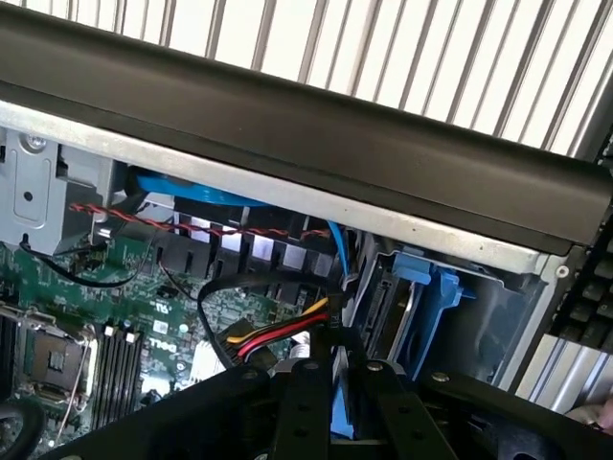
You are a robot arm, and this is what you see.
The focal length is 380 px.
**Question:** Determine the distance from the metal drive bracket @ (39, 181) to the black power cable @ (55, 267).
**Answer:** 111 mm

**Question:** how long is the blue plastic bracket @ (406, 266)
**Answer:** 17 mm

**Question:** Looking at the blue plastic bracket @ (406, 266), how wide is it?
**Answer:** 11 mm

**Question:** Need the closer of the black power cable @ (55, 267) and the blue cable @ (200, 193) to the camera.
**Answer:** The blue cable

